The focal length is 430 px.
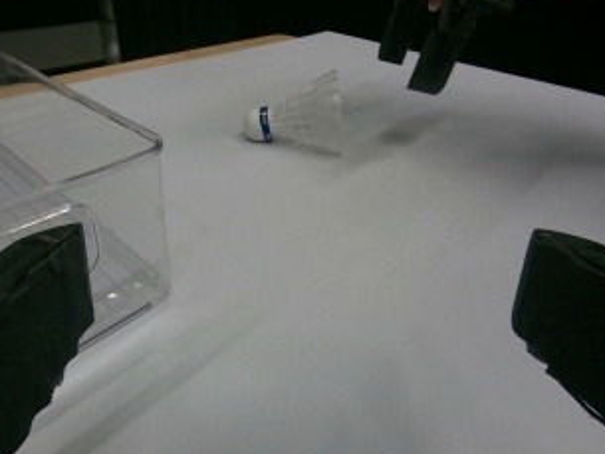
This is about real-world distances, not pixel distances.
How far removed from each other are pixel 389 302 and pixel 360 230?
59mm

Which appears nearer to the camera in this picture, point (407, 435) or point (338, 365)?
point (407, 435)

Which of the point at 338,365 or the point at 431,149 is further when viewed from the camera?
the point at 431,149

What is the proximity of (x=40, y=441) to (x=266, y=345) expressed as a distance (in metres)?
0.091

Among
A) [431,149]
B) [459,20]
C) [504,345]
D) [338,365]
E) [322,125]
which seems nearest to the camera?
[338,365]

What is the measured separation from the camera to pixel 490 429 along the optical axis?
0.169 m

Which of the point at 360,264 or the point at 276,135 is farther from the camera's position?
the point at 276,135

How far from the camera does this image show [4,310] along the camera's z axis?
0.058 metres

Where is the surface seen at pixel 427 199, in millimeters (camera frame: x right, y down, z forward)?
(85, -19, 305)

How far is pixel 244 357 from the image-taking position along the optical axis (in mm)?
180

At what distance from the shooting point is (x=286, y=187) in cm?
29.5

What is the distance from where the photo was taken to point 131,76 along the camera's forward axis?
441 mm

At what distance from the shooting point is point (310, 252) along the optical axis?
9.52 inches

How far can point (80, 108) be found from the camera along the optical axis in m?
0.191

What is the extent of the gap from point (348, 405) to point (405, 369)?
32 millimetres

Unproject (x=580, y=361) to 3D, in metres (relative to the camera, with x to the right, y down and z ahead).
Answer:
(0.047, 0.023, 0.077)

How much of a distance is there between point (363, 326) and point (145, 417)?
0.102 m

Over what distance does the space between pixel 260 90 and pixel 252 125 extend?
4.63 inches

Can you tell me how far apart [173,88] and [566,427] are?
401mm

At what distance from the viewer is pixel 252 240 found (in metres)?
0.244

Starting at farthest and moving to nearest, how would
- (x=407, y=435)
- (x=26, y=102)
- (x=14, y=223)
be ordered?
(x=26, y=102) → (x=407, y=435) → (x=14, y=223)

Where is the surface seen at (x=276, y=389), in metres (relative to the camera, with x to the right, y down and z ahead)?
(-0.010, 0.064, 0.170)

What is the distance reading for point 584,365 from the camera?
76 mm
